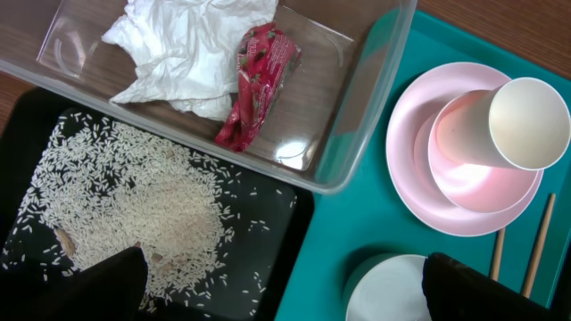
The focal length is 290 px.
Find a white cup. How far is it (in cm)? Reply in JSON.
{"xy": [506, 132], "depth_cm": 26.3}
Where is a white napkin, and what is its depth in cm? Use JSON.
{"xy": [179, 36], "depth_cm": 26.0}
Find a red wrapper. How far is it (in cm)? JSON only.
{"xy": [268, 53], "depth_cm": 26.1}
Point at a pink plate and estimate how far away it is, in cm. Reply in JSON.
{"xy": [457, 78], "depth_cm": 32.3}
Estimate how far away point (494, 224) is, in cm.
31.3
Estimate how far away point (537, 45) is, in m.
0.352
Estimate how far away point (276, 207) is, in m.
0.303
